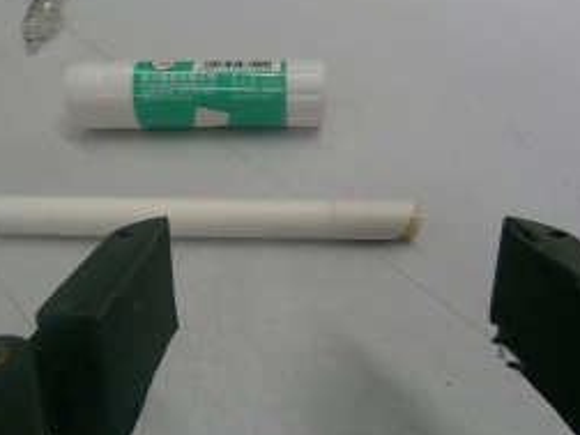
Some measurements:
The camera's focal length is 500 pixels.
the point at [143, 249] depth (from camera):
8.5 cm
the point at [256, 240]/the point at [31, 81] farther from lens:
the point at [31, 81]
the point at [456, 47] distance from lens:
23.9 cm
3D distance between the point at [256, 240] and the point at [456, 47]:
14.5 cm
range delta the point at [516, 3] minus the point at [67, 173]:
7.5 cm
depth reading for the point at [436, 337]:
14.8 cm
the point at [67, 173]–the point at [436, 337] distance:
14.4 cm
